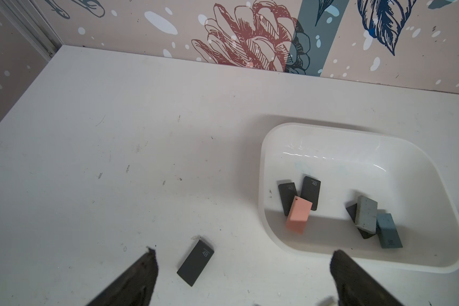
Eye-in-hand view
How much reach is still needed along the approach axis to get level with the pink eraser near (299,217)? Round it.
~13 cm
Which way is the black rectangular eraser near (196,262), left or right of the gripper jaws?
left
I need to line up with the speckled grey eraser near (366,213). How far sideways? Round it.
right: 18 cm
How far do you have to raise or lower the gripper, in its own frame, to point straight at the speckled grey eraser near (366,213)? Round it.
down: 10 cm
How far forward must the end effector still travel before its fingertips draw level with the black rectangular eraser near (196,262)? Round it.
~9 cm
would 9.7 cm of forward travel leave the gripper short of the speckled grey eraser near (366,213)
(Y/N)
Y
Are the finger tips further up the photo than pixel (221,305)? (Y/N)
Y
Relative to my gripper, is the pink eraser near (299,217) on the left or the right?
right
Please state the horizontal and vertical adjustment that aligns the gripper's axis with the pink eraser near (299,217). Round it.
right: 8 cm, then down: 10 cm
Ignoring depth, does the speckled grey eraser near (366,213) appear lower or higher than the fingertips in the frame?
higher
